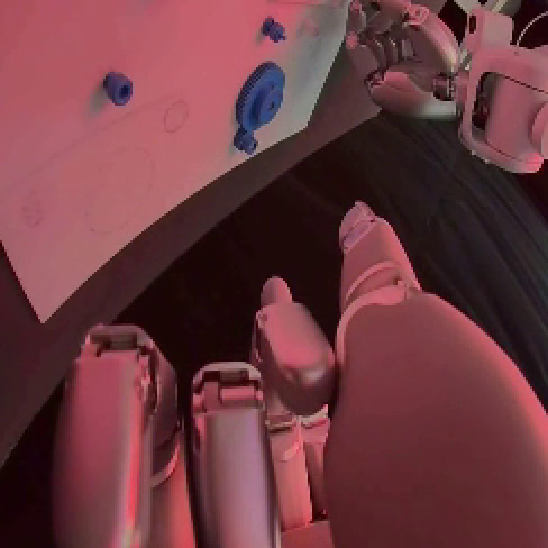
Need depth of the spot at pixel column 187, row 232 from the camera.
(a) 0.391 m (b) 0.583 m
a
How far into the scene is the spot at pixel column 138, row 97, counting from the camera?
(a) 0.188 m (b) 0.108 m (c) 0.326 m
a
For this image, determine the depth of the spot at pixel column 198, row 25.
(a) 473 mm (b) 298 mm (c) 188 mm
c
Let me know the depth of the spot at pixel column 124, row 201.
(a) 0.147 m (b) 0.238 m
b
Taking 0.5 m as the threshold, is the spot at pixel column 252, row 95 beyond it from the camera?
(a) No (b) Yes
a
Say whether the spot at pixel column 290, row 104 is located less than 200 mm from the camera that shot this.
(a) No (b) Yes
a
